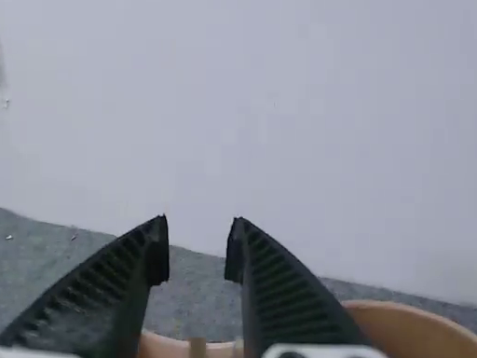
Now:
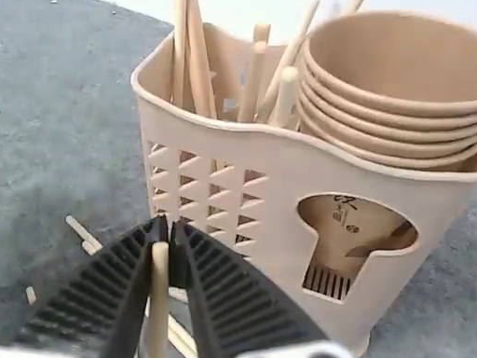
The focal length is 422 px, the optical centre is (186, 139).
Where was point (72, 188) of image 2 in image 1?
out of view
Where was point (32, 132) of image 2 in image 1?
out of view
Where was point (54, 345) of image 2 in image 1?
on the gripper
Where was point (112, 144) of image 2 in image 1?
out of view
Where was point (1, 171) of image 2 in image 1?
out of view
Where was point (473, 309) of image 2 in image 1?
out of view
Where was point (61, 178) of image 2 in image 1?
out of view
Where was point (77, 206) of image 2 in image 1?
out of view
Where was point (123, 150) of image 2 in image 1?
out of view
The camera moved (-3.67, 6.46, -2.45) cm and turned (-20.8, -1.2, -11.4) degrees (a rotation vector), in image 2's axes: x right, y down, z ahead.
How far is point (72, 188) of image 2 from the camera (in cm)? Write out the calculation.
Match in image 1: out of view, so can't triangulate
Depth by eye ≈ 33.6 cm
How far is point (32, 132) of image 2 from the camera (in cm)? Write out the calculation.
Match in image 1: out of view, so can't triangulate
Depth by eye ≈ 38.2 cm
